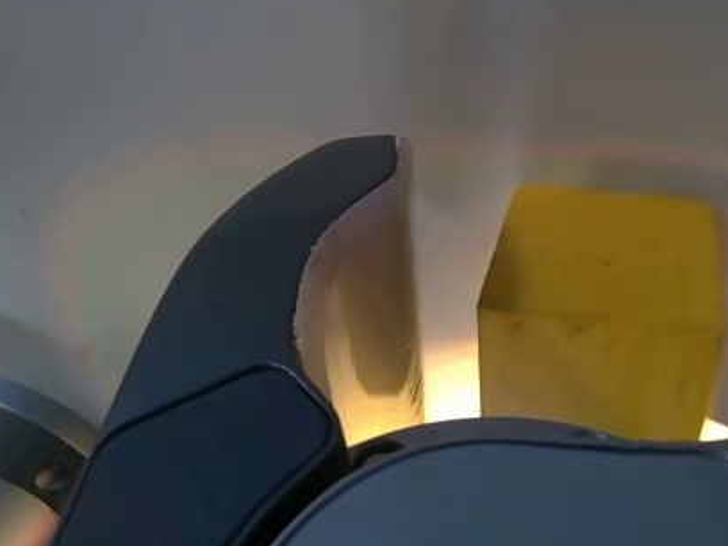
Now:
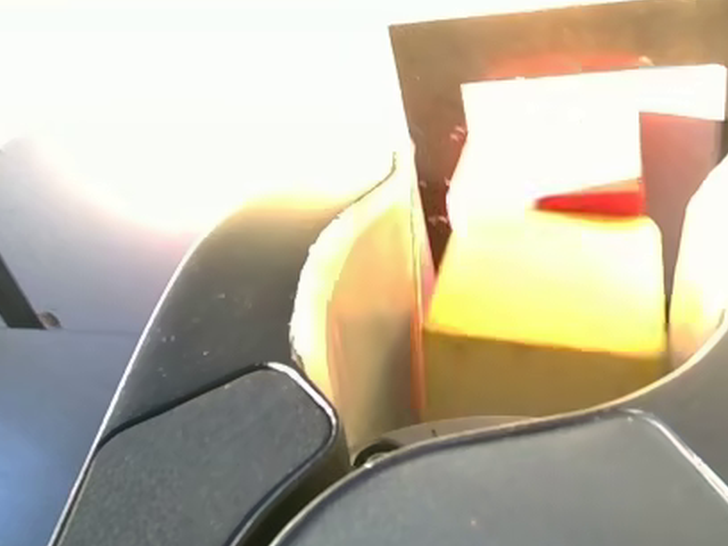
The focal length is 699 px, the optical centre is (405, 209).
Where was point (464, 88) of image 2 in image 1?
out of view
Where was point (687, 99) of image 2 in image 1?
out of view
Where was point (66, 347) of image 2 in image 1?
out of view
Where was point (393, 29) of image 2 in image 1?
out of view
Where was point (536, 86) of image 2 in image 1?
out of view
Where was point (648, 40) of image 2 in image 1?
out of view
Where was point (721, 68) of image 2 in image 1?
out of view
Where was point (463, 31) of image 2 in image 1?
out of view
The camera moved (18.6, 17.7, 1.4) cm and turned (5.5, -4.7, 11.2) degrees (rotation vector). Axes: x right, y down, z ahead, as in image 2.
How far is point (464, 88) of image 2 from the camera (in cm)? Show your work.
In image 1: out of view, so can't triangulate
Estimated depth ≈ 17.9 cm
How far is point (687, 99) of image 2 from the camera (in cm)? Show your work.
In image 1: out of view, so can't triangulate
Estimated depth ≈ 16.6 cm
